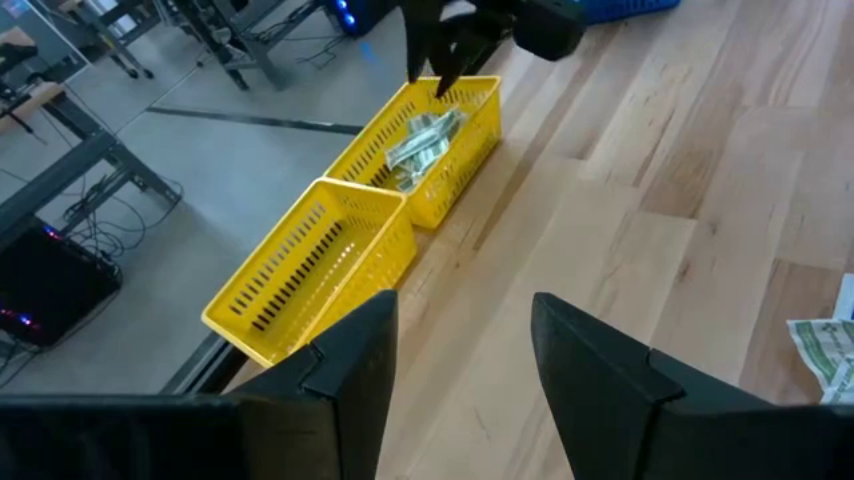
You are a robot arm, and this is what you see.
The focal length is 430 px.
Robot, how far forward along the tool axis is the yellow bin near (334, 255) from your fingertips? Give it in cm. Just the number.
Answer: 27.0
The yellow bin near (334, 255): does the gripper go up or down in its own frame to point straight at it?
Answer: down
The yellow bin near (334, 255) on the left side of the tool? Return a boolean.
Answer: True
